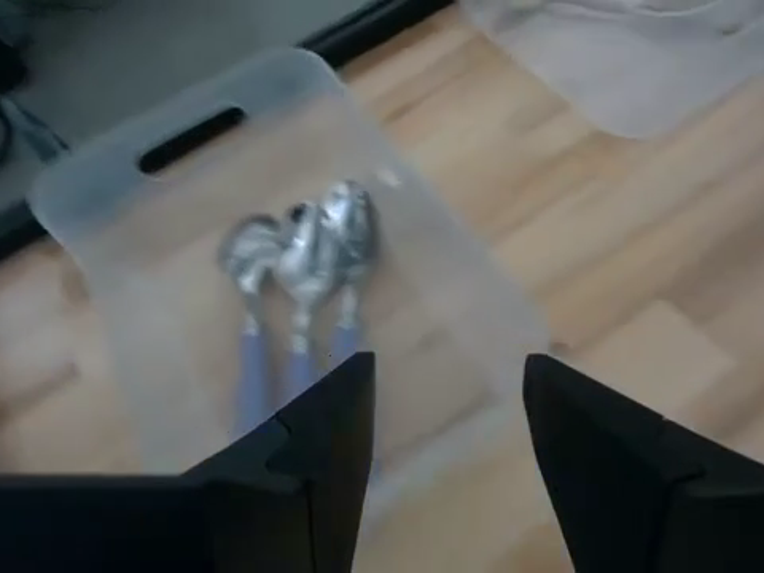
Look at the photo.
Prompt: Estimate how much forward motion is left before the fingertips draw even with the silver spoon at x=250, y=247. (Unit: centimeters) Just the number.
Response: 17

Prompt: what's the side-to-side gap from the fingers to the silver spoon at x=250, y=247
(Unit: centimeters)
Response: left: 10

